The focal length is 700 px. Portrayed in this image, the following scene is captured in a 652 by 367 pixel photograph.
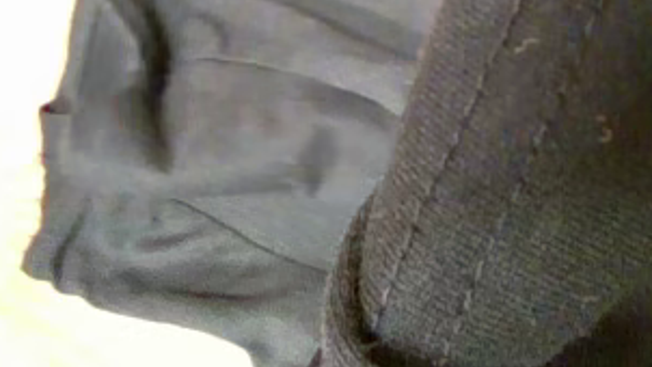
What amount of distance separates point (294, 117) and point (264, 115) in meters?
0.01

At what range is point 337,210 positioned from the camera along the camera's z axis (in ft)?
0.80

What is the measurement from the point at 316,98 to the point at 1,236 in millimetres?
203

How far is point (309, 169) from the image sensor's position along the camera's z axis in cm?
25.1

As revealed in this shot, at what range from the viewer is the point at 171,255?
0.970 ft

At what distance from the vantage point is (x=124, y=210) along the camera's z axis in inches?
12.10

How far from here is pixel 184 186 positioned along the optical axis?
10.96 inches

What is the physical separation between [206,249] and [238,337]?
0.119ft

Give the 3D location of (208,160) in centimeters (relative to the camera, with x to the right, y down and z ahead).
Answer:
(-4.3, -0.9, 26.8)

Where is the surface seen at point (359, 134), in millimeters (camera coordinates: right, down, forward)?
(12, -17, 237)

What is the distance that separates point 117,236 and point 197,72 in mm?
84

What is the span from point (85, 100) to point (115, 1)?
48mm

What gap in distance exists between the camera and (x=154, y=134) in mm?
287

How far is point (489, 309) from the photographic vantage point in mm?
67

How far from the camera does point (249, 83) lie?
0.26m

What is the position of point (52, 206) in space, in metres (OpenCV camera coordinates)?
(-0.124, 0.009, 0.336)

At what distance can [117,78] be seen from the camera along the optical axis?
29.8 cm
